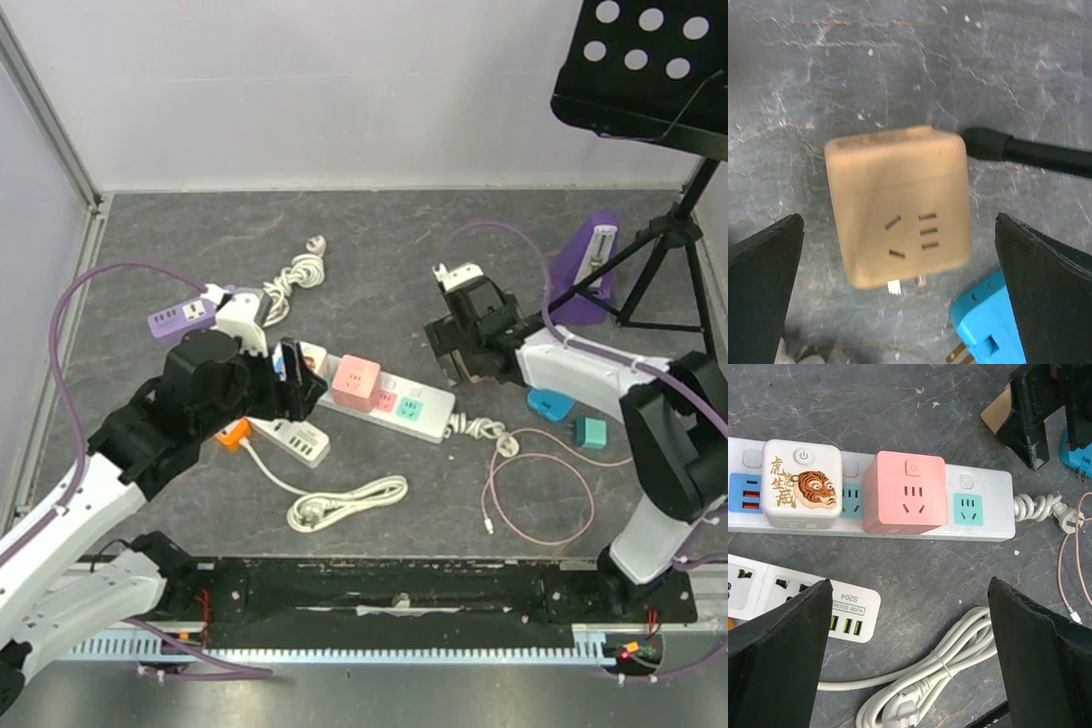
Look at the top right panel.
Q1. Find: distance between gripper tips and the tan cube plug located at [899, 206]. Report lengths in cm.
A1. 2.3

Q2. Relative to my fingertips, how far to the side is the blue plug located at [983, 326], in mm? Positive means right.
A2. 53

